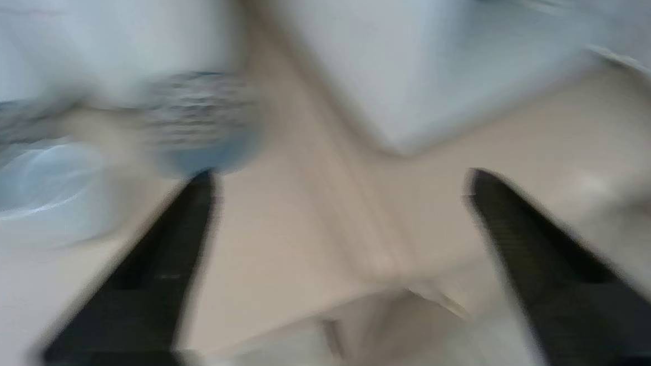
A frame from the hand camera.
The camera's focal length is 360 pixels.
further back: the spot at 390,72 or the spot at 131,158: the spot at 131,158
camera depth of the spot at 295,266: 34.2 centimetres
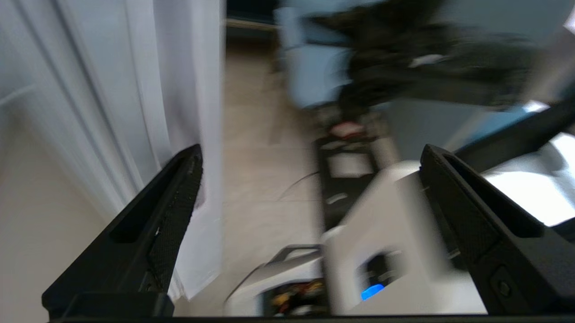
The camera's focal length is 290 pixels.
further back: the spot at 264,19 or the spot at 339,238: the spot at 264,19
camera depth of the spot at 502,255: 8.4 centimetres
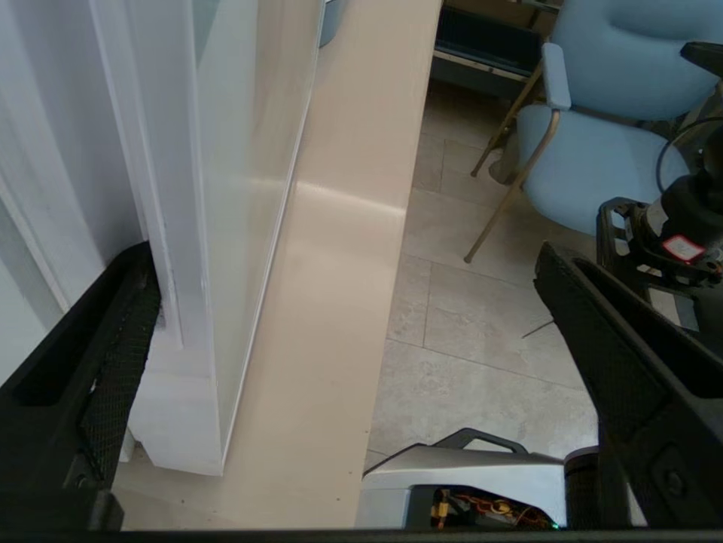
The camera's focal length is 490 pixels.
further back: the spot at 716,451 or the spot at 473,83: the spot at 473,83
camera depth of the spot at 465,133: 216.1 centimetres
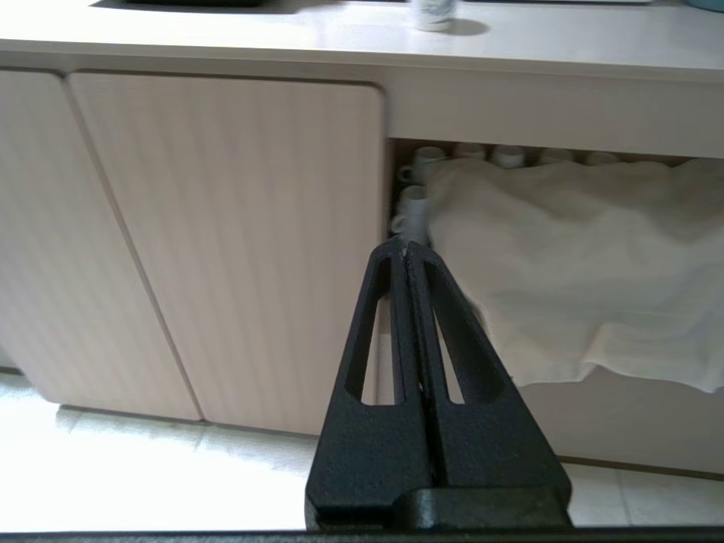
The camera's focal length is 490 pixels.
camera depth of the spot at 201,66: 58.9 centimetres
